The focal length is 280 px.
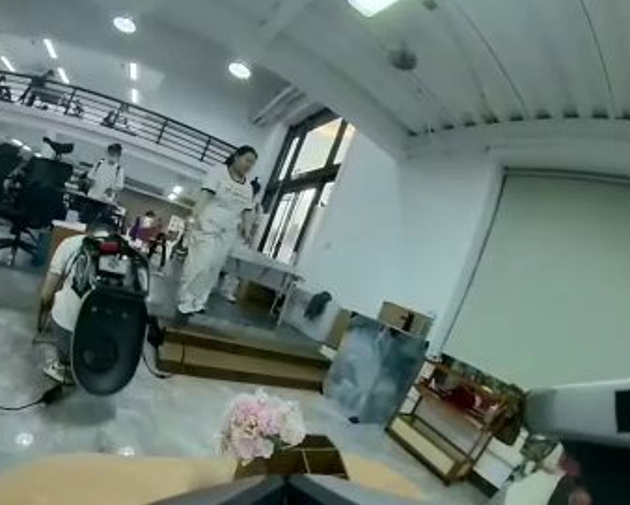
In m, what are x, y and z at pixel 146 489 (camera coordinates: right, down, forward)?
(-0.275, 0.374, 0.298)

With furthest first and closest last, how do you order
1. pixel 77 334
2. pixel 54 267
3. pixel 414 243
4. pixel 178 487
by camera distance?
pixel 414 243, pixel 54 267, pixel 77 334, pixel 178 487

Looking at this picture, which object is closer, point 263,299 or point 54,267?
point 54,267

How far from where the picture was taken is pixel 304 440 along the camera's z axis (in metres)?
0.476

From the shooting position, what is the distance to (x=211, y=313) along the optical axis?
2.474m

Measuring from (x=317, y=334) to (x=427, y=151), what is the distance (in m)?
2.284

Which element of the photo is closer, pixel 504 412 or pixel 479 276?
pixel 504 412

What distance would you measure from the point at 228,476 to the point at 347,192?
3.609m

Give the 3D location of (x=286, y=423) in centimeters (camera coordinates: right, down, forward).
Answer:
(-4.0, 25.8, 37.0)

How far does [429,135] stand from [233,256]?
7.877ft

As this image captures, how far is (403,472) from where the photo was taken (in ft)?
4.481

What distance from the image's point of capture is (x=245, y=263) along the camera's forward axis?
3237 mm

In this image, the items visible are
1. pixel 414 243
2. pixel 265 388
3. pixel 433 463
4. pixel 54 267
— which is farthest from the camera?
pixel 414 243

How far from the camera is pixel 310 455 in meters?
0.446

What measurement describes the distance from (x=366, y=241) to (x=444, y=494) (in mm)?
2494

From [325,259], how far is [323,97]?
5.984 feet

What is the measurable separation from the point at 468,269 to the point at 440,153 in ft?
4.078

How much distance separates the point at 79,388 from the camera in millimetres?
985

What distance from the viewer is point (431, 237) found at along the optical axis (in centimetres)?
257.4

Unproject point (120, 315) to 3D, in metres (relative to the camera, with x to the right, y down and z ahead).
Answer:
(-0.826, 0.231, 1.007)

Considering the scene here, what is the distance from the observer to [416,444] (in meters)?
1.626

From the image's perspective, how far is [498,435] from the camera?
4.839 ft

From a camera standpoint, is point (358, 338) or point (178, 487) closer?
point (178, 487)
